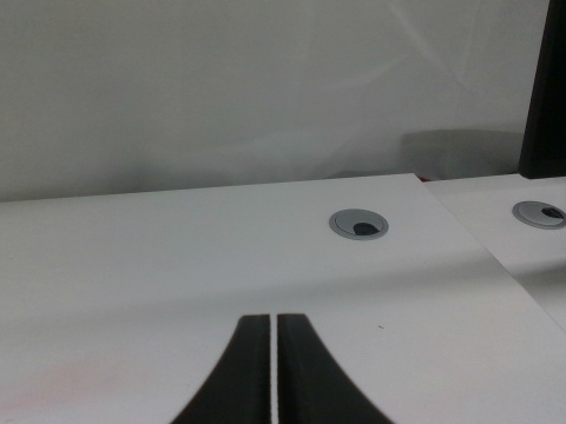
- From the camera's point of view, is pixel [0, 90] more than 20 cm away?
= yes
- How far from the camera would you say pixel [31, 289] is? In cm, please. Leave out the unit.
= 41.3
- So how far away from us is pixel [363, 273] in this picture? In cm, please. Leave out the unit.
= 45.4
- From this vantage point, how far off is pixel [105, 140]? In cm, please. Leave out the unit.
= 53.9
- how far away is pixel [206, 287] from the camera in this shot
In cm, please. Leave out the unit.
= 42.7
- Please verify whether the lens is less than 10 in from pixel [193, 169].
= no
